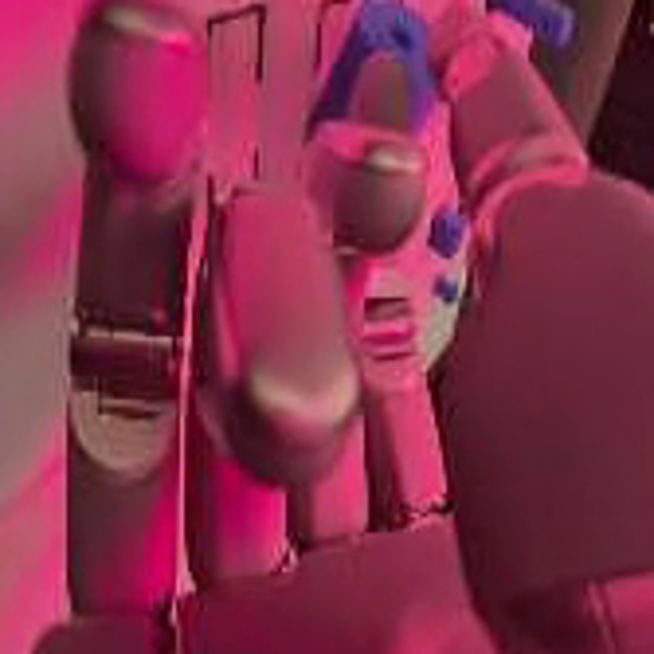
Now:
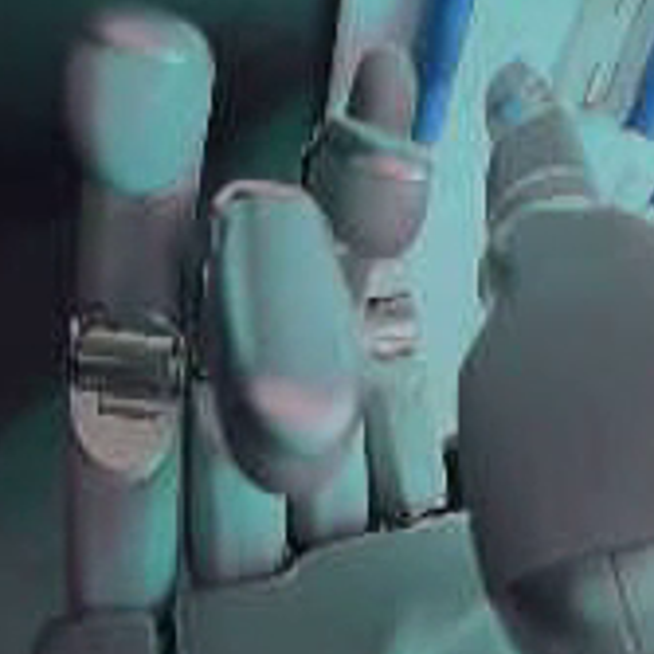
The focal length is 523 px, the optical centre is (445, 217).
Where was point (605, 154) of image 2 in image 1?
hidden
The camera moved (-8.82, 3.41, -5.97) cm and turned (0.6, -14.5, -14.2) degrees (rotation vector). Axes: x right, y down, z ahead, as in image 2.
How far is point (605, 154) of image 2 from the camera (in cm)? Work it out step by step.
In image 1: hidden, so can't triangulate
Depth by eye ≈ 28.1 cm
